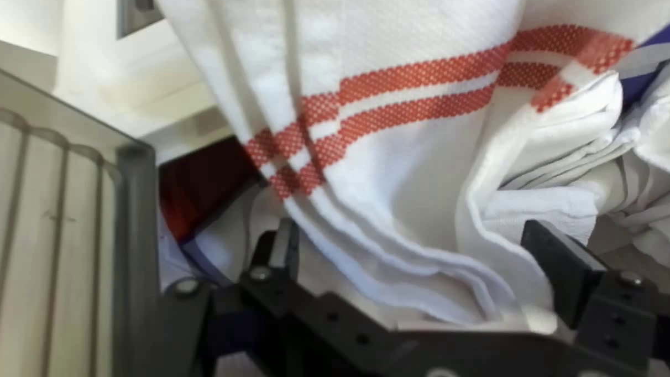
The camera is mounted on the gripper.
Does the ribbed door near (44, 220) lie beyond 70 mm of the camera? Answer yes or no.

yes

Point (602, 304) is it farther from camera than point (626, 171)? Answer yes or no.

no

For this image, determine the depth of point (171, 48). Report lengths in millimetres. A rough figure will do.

Somewhere near 167 mm.

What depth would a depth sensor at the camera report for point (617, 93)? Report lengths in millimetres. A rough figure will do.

Estimated at 201 mm.

